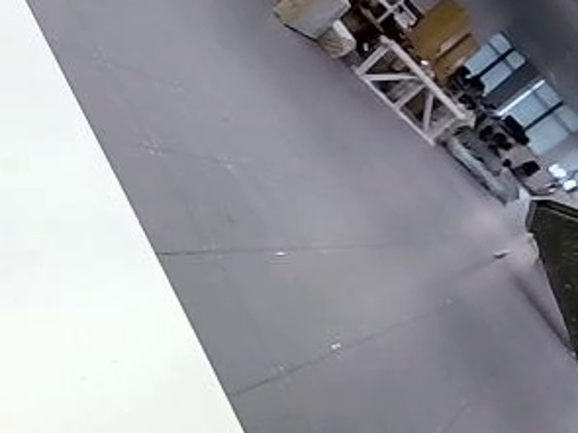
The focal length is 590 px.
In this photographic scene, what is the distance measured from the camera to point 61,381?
389 mm

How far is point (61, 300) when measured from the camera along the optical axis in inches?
16.91

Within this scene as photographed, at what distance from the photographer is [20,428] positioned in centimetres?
34.6

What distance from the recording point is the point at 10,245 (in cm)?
42.5

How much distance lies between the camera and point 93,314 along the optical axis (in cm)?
44.6

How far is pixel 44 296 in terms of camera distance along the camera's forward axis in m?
0.418

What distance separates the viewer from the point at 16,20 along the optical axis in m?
0.620

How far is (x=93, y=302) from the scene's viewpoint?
0.453 meters
